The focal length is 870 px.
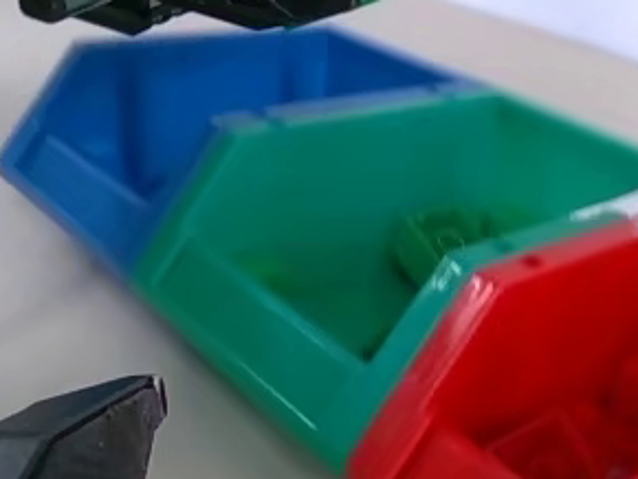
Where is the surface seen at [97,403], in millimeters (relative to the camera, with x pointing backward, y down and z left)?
(-83, 15, 21)

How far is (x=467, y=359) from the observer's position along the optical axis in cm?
22.2

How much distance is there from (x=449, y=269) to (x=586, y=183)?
0.13m

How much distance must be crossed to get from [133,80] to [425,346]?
22.6 cm

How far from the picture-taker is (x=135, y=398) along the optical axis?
9.0 centimetres

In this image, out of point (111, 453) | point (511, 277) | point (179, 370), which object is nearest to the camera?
point (111, 453)

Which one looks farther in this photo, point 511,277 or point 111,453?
point 511,277

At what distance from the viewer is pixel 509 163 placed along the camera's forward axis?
0.36 meters

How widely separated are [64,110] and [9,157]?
1.17 inches

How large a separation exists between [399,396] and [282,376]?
0.143 feet

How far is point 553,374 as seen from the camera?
24.9 cm

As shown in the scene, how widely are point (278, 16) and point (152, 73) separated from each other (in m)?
0.17

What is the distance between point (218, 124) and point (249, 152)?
0.01 meters

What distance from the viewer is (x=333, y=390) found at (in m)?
0.24

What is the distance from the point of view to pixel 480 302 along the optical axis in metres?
0.22

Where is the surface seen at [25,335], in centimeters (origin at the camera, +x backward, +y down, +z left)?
(-32.7, 3.5, 10.6)

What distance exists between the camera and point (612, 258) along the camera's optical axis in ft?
0.82

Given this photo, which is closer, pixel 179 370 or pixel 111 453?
pixel 111 453

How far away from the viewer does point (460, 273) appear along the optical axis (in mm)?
230

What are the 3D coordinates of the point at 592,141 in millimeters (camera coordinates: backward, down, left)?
(-335, -38, -106)

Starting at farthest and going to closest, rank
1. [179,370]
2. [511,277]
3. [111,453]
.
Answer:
[179,370], [511,277], [111,453]

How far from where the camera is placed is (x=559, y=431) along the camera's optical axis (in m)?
0.23
